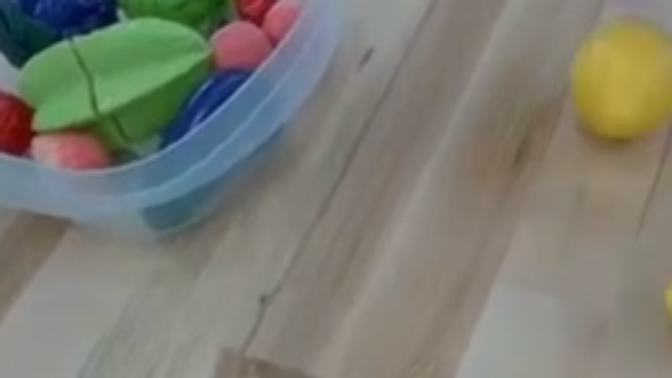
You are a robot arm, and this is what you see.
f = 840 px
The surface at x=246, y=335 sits 12.2 inches from the camera.
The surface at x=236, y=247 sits 13.2 inches from the camera.
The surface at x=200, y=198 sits 12.7 inches from the camera.
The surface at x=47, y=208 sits 12.1 inches from the camera.
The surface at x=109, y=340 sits 12.5 inches from the camera.
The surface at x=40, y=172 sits 12.0 inches from the camera.
